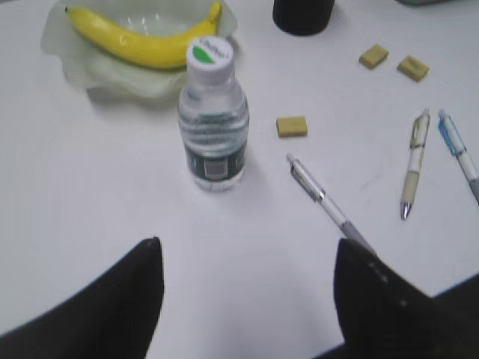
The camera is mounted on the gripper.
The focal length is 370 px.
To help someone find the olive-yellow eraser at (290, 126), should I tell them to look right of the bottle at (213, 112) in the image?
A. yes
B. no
A
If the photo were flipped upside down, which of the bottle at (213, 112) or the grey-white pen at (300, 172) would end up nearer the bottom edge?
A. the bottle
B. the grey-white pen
A
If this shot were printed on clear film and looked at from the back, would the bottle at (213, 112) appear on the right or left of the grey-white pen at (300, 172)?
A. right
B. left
A
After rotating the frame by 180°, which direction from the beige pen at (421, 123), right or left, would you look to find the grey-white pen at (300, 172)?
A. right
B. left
A
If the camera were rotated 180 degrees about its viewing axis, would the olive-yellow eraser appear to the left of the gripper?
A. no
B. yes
B
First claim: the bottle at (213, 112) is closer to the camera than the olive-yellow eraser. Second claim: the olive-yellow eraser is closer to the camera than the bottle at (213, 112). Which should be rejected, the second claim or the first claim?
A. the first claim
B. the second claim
B
